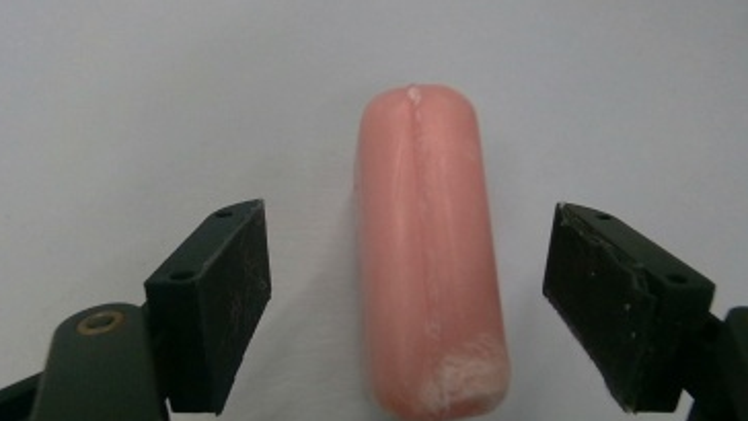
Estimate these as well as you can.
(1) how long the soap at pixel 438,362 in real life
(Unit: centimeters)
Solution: 7.6 centimeters
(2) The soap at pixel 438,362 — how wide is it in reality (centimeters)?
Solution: 3.0 centimeters
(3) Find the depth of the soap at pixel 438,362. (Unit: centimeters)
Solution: 9.0 centimeters
